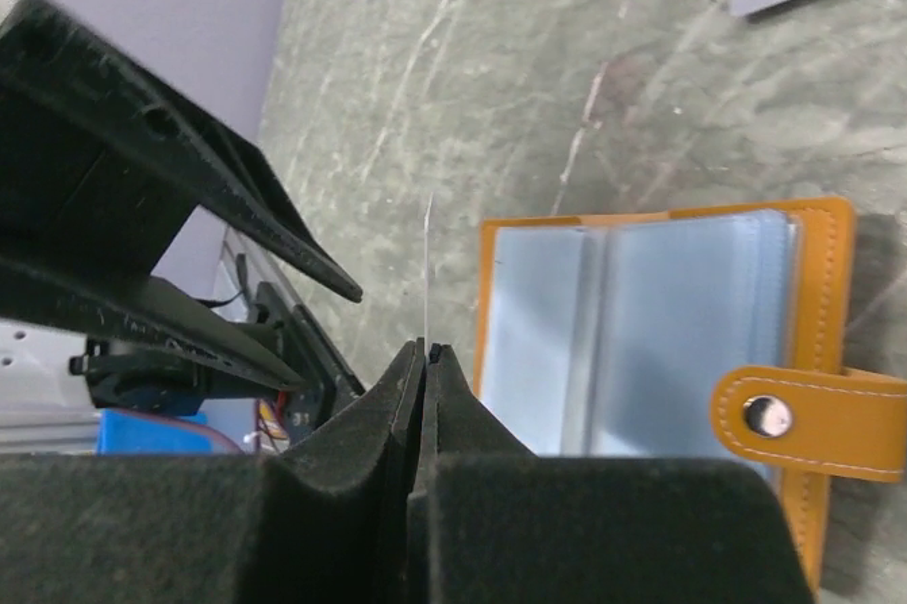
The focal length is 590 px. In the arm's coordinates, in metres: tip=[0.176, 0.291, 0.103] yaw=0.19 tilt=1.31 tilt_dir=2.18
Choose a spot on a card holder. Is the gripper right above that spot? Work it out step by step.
Card holder: at (844, 419)
Where the gripper would land: (641, 367)
Gap right in the image ≈ 0.066 m
Gap up in the image ≈ -0.016 m
Image right, in the arm's axes = (cos(yaw), sin(yaw)) = (cos(0.19), sin(0.19)) = (0.982, 0.189)
Image up, in the arm's axes = (-sin(yaw), cos(yaw)) = (-0.189, 0.982)
Move = gap right × image right + gap up × image up = 0.066 × (0.982, 0.189) + (-0.016) × (-0.189, 0.982) = (0.068, -0.003) m
New position = tip + move = (0.176, 0.291) + (0.068, -0.003) = (0.244, 0.288) m
Length of the move = √(0.068² + (-0.003)²) = 0.068 m
Lined up (within 0.02 m)? 0.068 ≥ 0.02, so no
